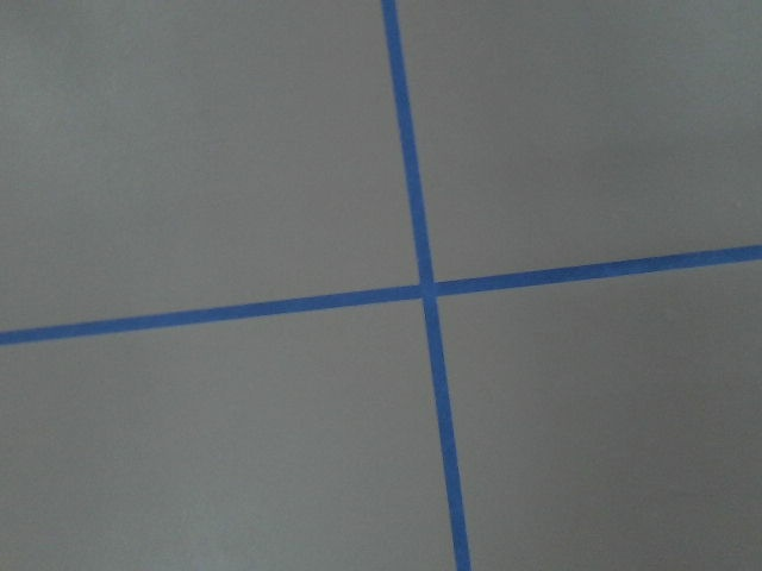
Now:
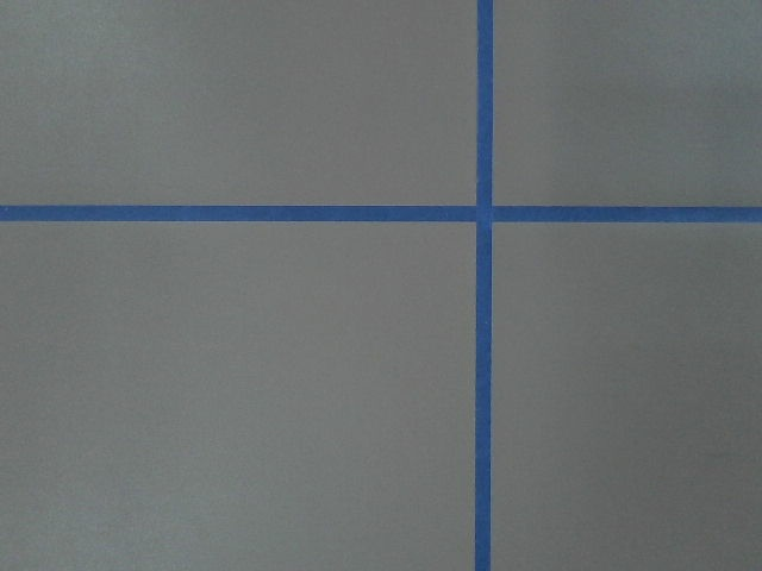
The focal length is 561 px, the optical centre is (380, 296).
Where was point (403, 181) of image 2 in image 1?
[351, 269]
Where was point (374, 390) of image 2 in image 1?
[348, 463]
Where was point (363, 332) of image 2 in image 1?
[332, 411]
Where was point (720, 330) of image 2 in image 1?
[667, 373]
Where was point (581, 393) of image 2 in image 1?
[541, 446]
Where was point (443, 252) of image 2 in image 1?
[396, 330]
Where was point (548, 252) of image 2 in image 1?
[492, 319]
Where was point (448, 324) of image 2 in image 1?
[408, 395]
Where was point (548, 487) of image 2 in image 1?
[521, 538]
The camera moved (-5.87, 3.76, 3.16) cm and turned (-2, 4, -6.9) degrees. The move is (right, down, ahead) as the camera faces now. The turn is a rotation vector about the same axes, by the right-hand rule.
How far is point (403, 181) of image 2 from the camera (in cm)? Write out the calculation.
In image 1: (351, 269)
Lens distortion: small
Corrected for the turn = (351, 269) rotated by (2, -4, 6.9) degrees = (316, 243)
Disparity in x = 316 − 403 = -87 px
Pixels from centre = 316 − 380 = -64 px
Depth = (focal length × move right − pixels from centre × move ahead) / disparity = (561 × (-5.87) − (-64) × 3.16) / (-87) = (-3293.07 − (-202.24)) / (-87) = -3090.83 / (-87) = 35.5 cm
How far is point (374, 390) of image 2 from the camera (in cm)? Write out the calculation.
In image 1: (348, 463)
Lens distortion: small
Corrected for the turn = (348, 463) rotated by (2, -4, 6.9) degrees = (290, 436)
Disparity in x = 290 − 374 = -84 px
Pixels from centre = 290 − 380 = -90 px
Depth = (focal length × move right − pixels from centre × move ahead) / disparity = (561 × (-5.87) − (-90) × 3.16) / (-84) = (-3293.07 − (-284.4)) / (-84) = -3008.67 / (-84) = 35.8 cm
